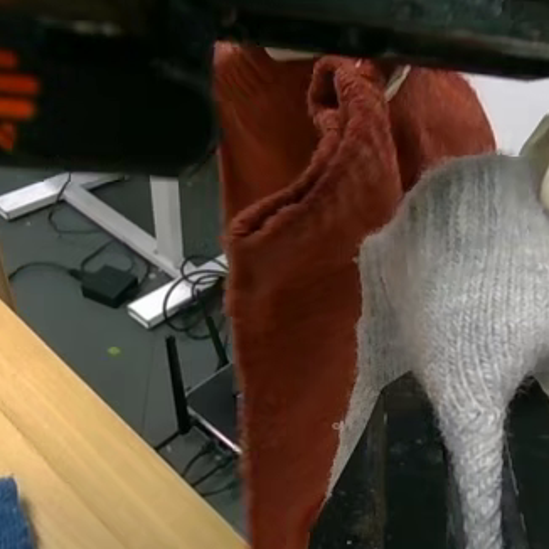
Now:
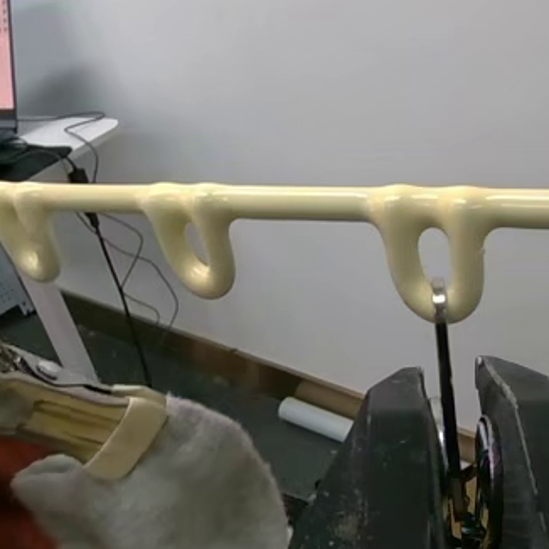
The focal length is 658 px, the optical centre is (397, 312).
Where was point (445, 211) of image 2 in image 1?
moved
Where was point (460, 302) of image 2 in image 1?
moved
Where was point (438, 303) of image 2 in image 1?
moved
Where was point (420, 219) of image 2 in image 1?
moved
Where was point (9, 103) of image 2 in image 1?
out of view
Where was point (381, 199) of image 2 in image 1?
moved
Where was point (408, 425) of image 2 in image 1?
on the gripper
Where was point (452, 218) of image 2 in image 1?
moved
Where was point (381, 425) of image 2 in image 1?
on the gripper
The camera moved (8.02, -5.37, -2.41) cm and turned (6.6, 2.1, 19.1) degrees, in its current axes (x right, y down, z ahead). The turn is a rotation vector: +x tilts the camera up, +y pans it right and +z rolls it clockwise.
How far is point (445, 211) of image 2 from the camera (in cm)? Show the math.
Match in image 1: it moved, so can't triangulate
Depth ~ 10.2 cm
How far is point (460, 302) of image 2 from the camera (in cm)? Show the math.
Match in image 1: it moved, so can't triangulate
Depth ~ 10.7 cm
